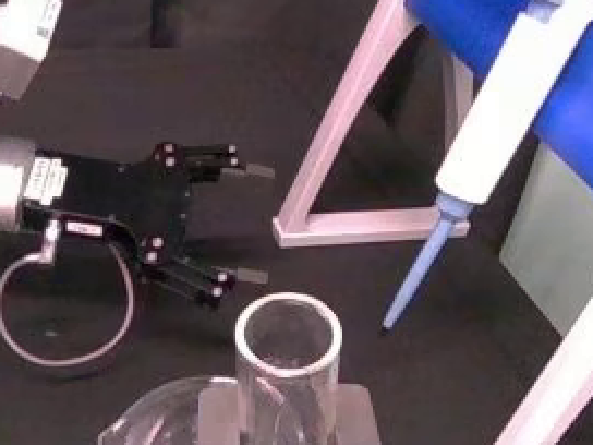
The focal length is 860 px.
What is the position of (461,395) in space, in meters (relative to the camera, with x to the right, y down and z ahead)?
(0.108, 0.114, 0.597)

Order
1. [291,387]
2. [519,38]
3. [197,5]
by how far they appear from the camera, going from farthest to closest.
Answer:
[197,5], [519,38], [291,387]

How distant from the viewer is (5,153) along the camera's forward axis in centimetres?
48.5

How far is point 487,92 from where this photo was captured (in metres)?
0.448

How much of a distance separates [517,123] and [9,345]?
0.344 meters

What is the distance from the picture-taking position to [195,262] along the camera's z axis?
1.662ft

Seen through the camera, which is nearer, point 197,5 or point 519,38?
point 519,38

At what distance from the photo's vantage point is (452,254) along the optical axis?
721mm

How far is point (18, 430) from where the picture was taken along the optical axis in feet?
1.654

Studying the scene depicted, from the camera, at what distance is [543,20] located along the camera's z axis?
0.421 meters

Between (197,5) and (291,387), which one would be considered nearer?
(291,387)

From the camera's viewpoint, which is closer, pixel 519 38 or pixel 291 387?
pixel 291 387

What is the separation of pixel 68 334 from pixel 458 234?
341mm

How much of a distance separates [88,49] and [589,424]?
615mm

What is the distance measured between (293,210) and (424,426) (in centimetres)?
19.4

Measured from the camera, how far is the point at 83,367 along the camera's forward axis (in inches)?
21.75

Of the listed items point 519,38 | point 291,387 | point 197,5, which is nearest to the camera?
point 291,387

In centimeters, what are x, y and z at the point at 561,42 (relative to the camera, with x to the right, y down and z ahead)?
(12.8, -8.8, 42.3)

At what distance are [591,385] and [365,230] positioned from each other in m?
0.314

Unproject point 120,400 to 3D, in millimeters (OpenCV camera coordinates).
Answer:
(-110, 110, 537)

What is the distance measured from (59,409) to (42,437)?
2.3 cm

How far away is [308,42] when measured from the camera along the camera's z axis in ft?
3.238

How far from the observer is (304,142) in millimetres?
823
